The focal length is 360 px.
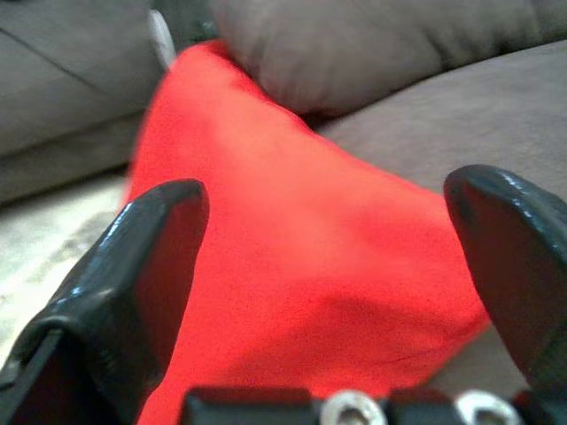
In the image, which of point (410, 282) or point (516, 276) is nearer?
point (516, 276)

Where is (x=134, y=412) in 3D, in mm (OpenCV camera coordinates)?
(-27, 37, 65)

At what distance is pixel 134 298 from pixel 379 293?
0.399 feet

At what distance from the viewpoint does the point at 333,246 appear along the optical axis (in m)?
0.174

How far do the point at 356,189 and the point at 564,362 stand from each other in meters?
0.129

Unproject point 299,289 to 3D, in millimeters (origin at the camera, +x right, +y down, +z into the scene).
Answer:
(8, 38, 166)

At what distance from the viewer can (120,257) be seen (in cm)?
6.1

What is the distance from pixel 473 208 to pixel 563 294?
30mm

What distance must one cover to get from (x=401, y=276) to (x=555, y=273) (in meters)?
0.098

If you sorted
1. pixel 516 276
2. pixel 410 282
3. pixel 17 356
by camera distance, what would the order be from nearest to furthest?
pixel 17 356
pixel 516 276
pixel 410 282

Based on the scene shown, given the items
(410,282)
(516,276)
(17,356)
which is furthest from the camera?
(410,282)

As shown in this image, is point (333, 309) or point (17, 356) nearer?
point (17, 356)

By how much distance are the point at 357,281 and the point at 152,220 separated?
11.3 cm

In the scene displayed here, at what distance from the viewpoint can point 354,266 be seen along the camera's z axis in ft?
0.540

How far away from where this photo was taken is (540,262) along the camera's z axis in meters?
0.066

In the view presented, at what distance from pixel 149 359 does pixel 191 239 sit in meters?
0.029

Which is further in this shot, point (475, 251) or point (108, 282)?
point (475, 251)

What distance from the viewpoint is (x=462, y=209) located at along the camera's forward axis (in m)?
0.092

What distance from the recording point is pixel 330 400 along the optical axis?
60 mm

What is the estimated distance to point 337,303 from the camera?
16.0 cm

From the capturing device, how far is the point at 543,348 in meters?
0.067

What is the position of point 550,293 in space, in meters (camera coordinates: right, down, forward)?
(0.049, 0.015, 0.065)

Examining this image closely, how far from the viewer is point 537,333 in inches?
2.73
